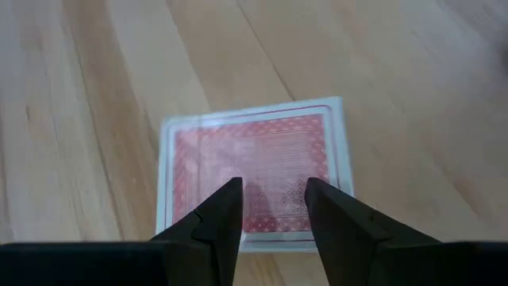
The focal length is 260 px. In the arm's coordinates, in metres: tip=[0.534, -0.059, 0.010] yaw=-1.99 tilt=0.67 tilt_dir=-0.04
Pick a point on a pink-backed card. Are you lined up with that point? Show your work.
Pink-backed card: pixel (254, 162)
Going straight down, the gripper lands at: (282, 191)
Error right in the picture ~ -0.013 m
Error up in the picture ~ 0.015 m
Picture right, in the arm's axes = (cos(yaw), sin(yaw)) = (cos(-1.99), sin(-1.99)) = (-0.407, -0.913)
Picture up, in the arm's axes = (-sin(yaw), cos(yaw)) = (0.913, -0.407)
Move = error right * picture right + error up * picture up = -0.013 * (-0.407, -0.913) + 0.015 * (0.913, -0.407) = (0.019, 0.006) m
Target = tip + move = (0.534, -0.059) + (0.019, 0.006) = (0.553, -0.053) m
Distance to move = sqrt(0.019**2 + 0.006**2) = 0.01992 m
Lined up (within 0.02 m)? 0.01992 < 0.02, so yes
